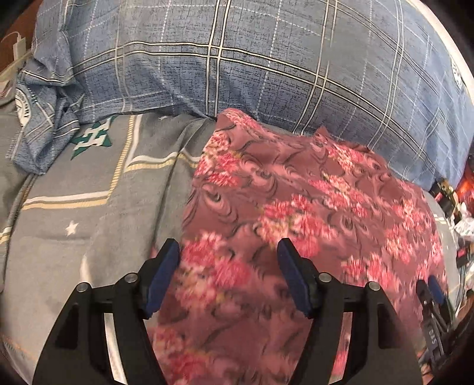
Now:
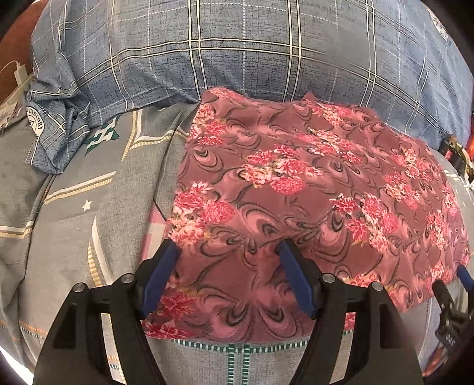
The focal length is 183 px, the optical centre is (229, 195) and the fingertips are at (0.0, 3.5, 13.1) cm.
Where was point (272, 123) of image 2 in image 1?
[287, 163]
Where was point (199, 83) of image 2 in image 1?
[210, 96]
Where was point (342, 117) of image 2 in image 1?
[354, 162]
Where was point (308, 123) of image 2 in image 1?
[323, 167]
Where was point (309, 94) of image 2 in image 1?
[322, 129]
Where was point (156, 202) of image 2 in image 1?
[156, 244]
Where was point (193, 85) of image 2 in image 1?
[203, 97]
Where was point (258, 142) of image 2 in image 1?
[275, 188]
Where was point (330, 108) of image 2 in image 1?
[345, 150]
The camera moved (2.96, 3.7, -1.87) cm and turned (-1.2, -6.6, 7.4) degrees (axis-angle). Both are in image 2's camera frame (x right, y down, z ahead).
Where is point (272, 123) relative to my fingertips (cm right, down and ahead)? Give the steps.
Match in image 1: (287, 163)
Lens distortion: small
Without the rotation = (287, 163) rotated by (1.2, 6.6, -7.4) degrees = (306, 149)
Parallax in x = 306 - 272 = 34 px
Pixels from centre = 306 - 229 = 77 px
Depth = (focal length * move right - pixels from centre * move ahead) / parallax = (183 * 2.96 - 77 * (-1.87)) / 34 = (541.68 - (-143.99)) / 34 = 685.67 / 34 = 20.2 cm
Right of the camera ~ 5.1 cm
Down from the camera ~ -8.6 cm
From the fingertips = (right, down, depth) - fingertips = (5.1, -8.6, 20.2) - (0.0, 3.5, 13.1) = (5.1, -12.1, 7.1) cm
Between the fingers? no
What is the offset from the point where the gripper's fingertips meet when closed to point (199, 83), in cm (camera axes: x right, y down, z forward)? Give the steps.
Match in image 1: (210, 96)
Lens distortion: too large to triangulate
Estimated depth ~ 24.9 cm
Right of the camera ~ -4.7 cm
Down from the camera ~ -17.7 cm
From the fingertips = (right, down, depth) - fingertips = (-4.7, -17.7, 24.9) - (0.0, 3.5, 13.1) = (-4.7, -21.2, 11.8) cm
Between the fingers? no
